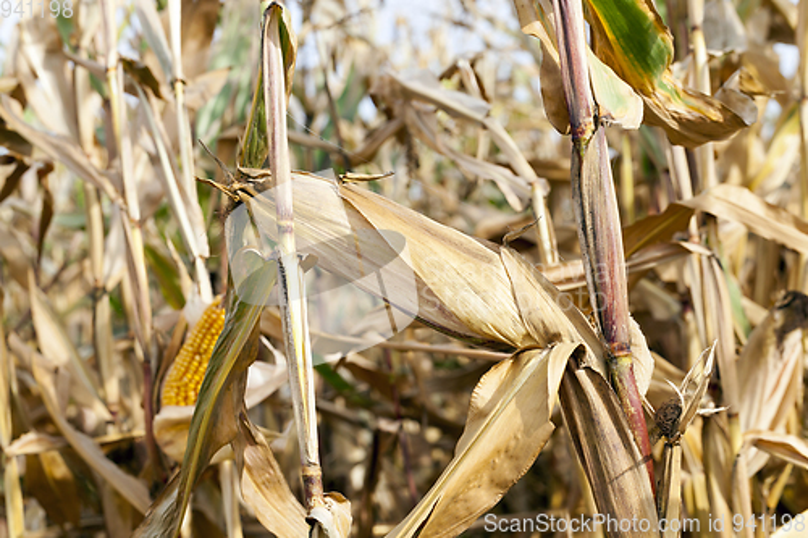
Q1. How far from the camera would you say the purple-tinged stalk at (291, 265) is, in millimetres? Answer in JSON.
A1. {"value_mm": 483}

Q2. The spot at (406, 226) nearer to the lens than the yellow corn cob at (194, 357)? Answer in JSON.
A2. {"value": true}

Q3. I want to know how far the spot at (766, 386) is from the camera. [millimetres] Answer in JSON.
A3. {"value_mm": 728}

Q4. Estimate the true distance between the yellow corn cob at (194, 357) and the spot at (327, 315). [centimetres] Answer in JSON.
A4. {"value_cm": 20.0}

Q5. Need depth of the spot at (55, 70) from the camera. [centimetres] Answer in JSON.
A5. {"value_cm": 92.5}

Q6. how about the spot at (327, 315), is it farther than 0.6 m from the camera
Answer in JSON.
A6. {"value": true}

